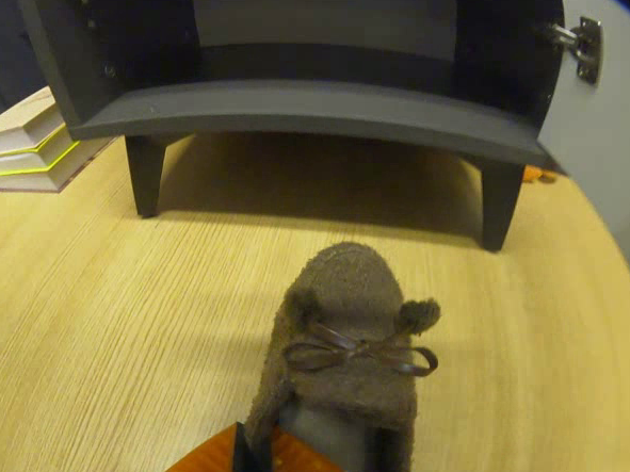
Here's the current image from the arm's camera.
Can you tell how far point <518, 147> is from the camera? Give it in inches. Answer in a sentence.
Point <518, 147> lies at roughly 7.1 in from the camera.
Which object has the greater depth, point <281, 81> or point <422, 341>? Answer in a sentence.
Of point <281, 81> and point <422, 341>, the one with the larger depth is point <281, 81>.
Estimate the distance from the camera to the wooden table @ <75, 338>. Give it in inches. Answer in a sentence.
The range from the camera to the wooden table @ <75, 338> is 7.3 in.
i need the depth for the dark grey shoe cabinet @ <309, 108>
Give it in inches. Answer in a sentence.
Relative to the camera, the dark grey shoe cabinet @ <309, 108> sits at a depth of 7.6 in.
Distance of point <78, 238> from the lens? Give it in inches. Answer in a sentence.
Point <78, 238> has a depth from the camera of 10.0 in.
